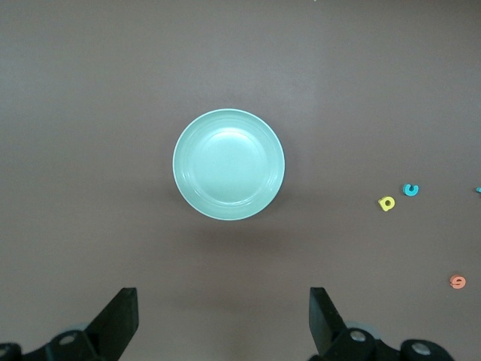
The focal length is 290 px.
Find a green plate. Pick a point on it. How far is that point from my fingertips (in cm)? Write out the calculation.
Where the fingertips would meet: pixel (224, 293), depth ≈ 16.4 cm
Green plate: pixel (228, 165), depth ≈ 53.3 cm
Forward = object depth - fingertip depth = 53.3 - 16.4 = 36.9 cm
Right of the fingertips ≈ -1.5 cm
Down from the fingertips ≈ -9.6 cm
Distance = √(forward² + right² + down²) = √(36.9² + (-1.5)² + (-9.6)²) = 38.2 cm
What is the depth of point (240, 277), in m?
0.575
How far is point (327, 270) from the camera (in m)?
0.570
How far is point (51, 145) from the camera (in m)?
0.538
